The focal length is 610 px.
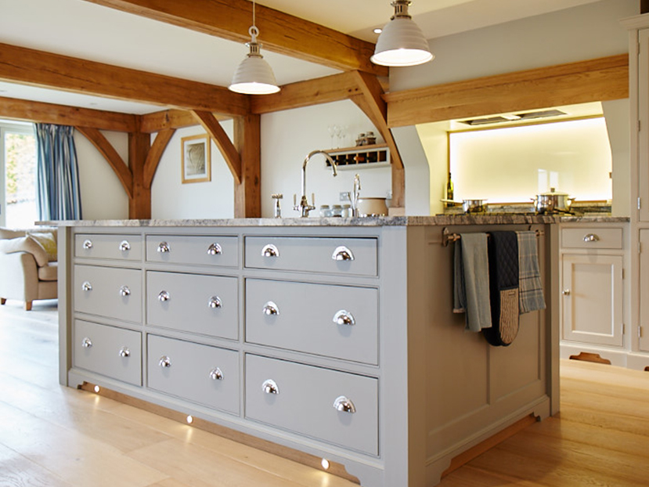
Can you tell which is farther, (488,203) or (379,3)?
(488,203)

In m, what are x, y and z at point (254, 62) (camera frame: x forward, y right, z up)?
(3.57, -0.40, 1.05)

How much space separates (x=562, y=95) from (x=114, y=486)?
3832 mm

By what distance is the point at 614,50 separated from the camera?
4.09 meters

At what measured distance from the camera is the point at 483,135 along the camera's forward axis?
552 cm

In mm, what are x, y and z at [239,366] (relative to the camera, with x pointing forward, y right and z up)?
(2476, -340, -497)

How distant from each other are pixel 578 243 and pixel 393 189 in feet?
8.29

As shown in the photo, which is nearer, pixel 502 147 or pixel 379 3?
pixel 379 3

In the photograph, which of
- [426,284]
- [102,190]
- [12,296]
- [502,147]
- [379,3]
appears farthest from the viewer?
[102,190]

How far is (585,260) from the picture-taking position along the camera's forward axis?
381 centimetres

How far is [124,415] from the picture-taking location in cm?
289

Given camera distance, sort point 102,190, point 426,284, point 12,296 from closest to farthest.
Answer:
point 426,284 → point 12,296 → point 102,190

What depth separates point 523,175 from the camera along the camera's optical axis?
5249mm

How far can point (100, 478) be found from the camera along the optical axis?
2.14m

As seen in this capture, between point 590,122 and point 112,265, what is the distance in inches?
148

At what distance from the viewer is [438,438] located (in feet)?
6.71

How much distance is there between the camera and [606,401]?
2.92 m

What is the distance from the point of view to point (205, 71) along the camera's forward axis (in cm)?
643

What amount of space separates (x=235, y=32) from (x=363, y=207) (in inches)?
77.9

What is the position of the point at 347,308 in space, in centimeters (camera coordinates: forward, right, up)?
(208, 8, -22)

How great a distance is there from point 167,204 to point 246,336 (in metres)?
6.96

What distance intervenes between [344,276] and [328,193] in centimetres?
482

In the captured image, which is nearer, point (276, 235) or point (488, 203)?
point (276, 235)
